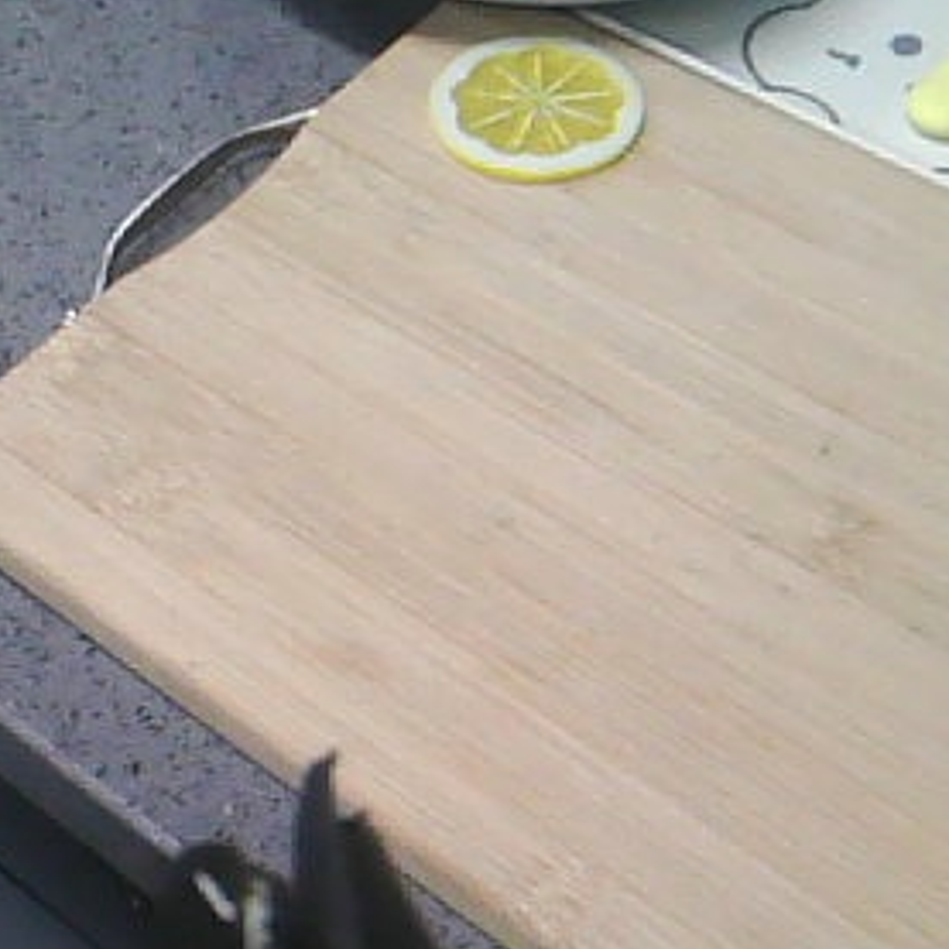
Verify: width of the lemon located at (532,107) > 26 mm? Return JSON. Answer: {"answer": true}
